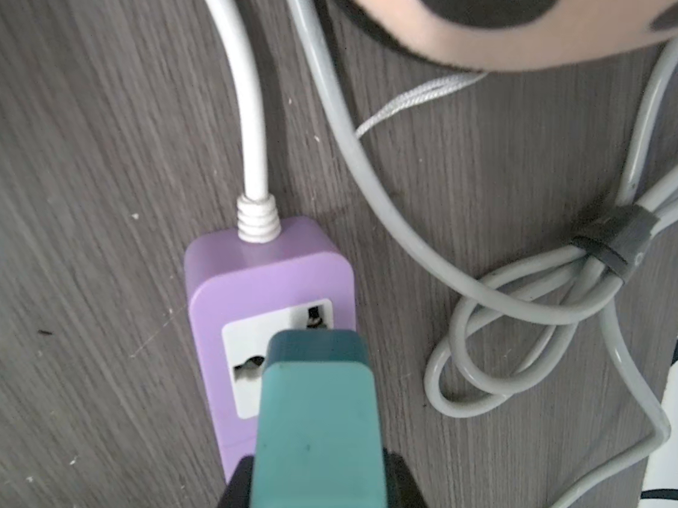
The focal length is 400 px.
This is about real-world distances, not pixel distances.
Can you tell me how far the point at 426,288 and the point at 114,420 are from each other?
0.421 ft

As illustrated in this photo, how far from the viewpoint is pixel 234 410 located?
4.88 inches

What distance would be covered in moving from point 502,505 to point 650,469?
0.649 ft

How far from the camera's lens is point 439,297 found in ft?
0.582

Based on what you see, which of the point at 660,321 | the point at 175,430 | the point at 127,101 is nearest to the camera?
the point at 127,101

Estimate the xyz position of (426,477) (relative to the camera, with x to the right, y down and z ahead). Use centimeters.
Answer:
(4.6, 11.1, 21.9)

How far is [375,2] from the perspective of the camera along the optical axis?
75mm

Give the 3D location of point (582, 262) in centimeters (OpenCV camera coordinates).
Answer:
(10.7, 0.3, 18.2)

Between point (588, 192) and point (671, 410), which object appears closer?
point (588, 192)

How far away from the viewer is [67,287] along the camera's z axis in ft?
0.405

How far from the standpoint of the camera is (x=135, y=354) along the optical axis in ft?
0.455

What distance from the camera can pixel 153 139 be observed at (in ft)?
0.385

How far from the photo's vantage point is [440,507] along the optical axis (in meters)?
0.233

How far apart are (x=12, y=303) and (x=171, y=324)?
0.046 m

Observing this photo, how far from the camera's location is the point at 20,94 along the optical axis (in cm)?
10.3

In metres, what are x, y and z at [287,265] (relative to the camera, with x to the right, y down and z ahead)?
(-0.015, 0.003, 0.114)

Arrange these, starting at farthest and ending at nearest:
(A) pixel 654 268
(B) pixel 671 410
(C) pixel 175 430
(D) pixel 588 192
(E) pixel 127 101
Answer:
(B) pixel 671 410 > (A) pixel 654 268 > (D) pixel 588 192 > (C) pixel 175 430 > (E) pixel 127 101

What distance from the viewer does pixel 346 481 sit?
0.080 m

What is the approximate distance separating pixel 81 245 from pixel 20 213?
17 millimetres

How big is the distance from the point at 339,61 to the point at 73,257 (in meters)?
0.100

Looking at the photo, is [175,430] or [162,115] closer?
[162,115]

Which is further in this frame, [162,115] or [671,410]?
[671,410]

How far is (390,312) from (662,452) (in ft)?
1.076
